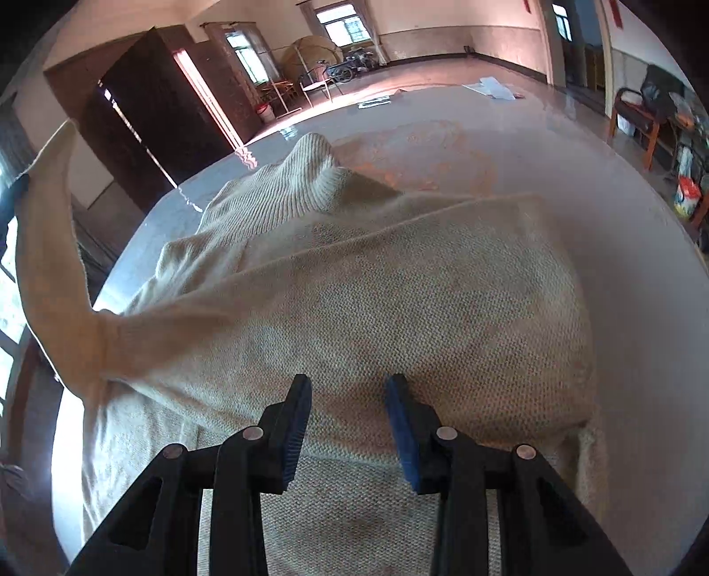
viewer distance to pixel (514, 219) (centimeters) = 14
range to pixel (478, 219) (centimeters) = 15
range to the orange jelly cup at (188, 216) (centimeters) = Not in view
